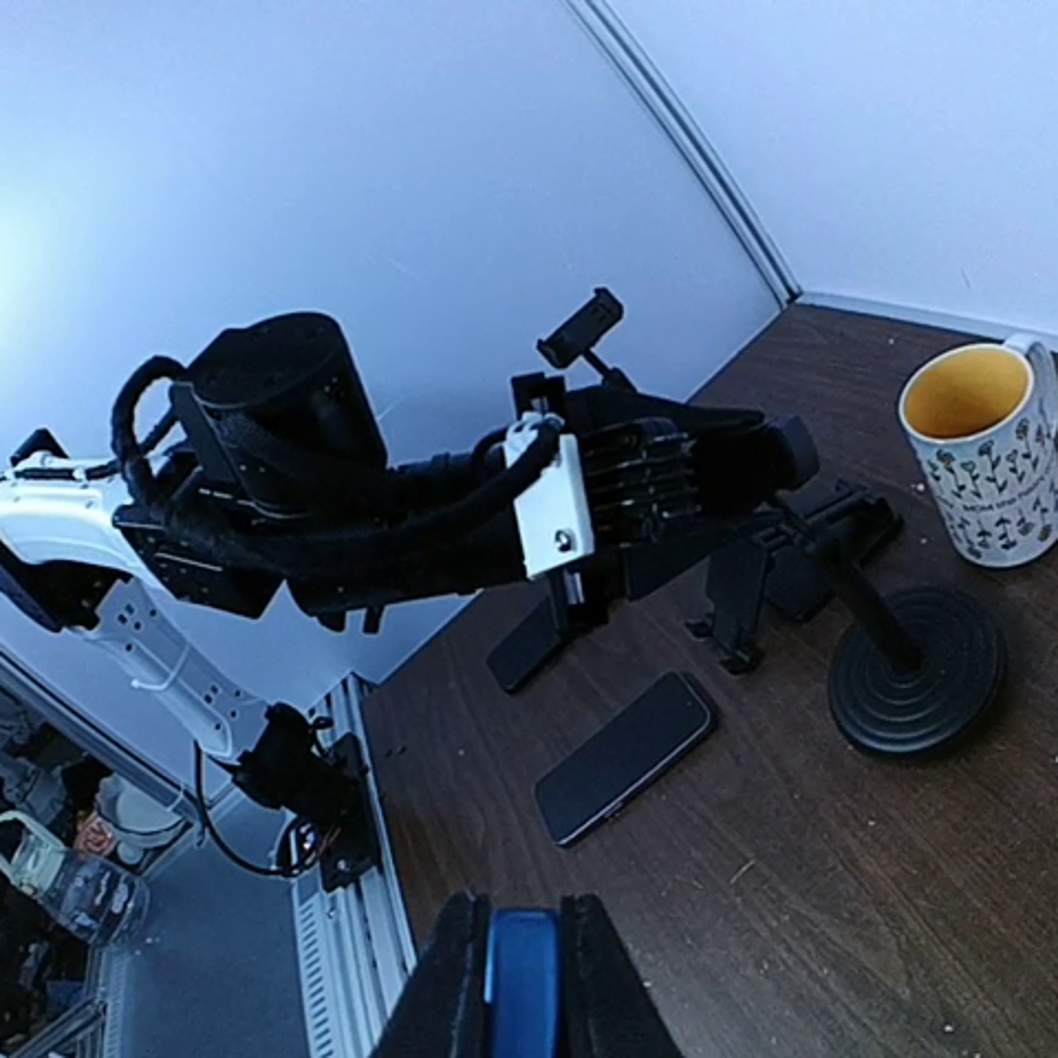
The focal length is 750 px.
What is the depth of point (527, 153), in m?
0.747
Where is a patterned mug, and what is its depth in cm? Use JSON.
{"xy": [979, 408], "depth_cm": 40.7}
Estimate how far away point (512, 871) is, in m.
0.516
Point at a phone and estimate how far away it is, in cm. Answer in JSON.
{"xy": [666, 721], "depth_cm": 51.7}
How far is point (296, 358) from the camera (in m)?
0.239
